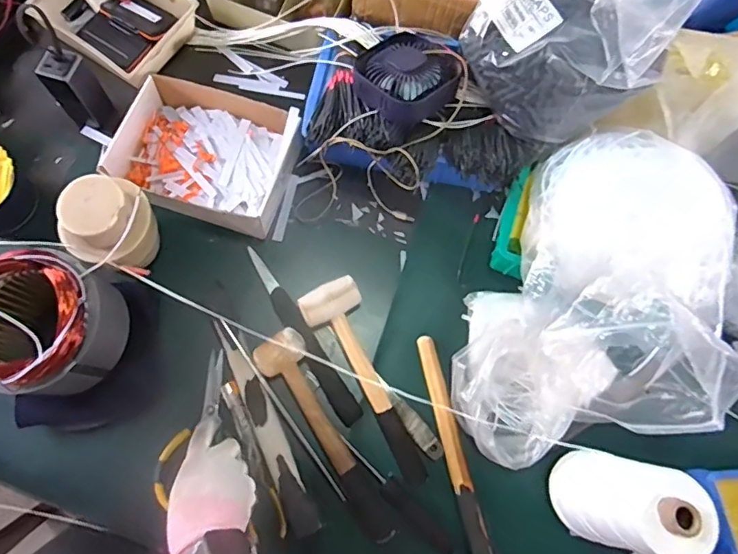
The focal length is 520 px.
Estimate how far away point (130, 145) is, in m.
0.73
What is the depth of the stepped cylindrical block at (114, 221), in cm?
66.8
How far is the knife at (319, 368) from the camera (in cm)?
70.0
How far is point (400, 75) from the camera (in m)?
0.66
